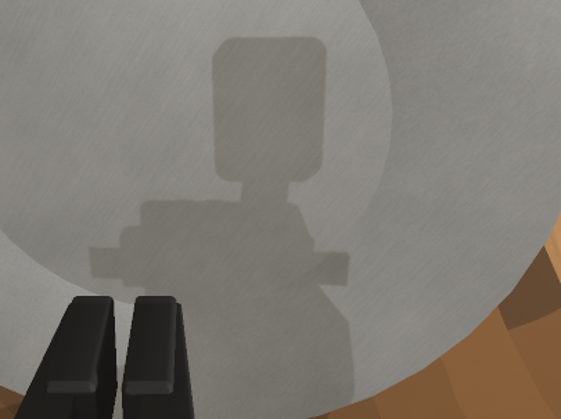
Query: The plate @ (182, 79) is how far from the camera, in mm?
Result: About 213mm
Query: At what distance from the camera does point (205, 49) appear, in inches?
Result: About 8.2in
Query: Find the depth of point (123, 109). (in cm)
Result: About 21.8cm
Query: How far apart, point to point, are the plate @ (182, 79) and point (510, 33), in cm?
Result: About 9.9cm
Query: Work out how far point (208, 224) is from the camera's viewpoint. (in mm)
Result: About 242mm
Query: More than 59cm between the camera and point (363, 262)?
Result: No
